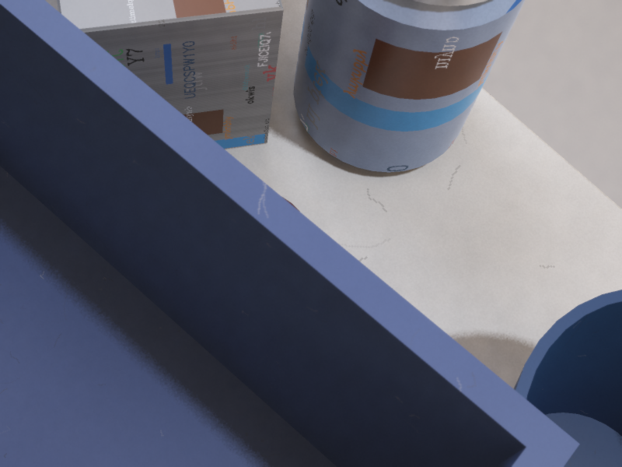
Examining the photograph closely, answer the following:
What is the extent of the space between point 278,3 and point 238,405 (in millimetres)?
122

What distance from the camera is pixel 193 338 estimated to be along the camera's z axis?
290mm

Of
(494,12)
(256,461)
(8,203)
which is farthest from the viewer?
(8,203)

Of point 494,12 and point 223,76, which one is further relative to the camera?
point 223,76

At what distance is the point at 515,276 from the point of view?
1.034 feet

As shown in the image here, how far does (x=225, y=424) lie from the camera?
280 mm

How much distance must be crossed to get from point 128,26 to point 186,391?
11.2 cm

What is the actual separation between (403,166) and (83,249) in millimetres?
112

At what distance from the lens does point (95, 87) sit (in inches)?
7.54

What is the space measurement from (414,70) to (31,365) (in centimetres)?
14.7

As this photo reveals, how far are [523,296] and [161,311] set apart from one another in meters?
0.123

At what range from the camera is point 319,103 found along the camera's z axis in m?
0.302

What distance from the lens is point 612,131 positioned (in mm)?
1195

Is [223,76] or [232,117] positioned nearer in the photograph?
[223,76]

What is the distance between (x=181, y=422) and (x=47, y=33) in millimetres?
133

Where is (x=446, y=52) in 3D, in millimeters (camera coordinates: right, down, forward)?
(38, -51, 257)

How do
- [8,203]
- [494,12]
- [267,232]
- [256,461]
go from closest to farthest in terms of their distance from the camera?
1. [267,232]
2. [494,12]
3. [256,461]
4. [8,203]

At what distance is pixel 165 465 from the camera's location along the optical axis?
273mm

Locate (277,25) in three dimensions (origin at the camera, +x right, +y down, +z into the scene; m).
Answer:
(-0.010, -0.060, 0.264)

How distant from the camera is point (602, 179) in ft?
3.817

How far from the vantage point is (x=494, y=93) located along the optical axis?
120.1 cm

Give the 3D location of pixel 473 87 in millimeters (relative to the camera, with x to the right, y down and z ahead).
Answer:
(51, -46, 286)
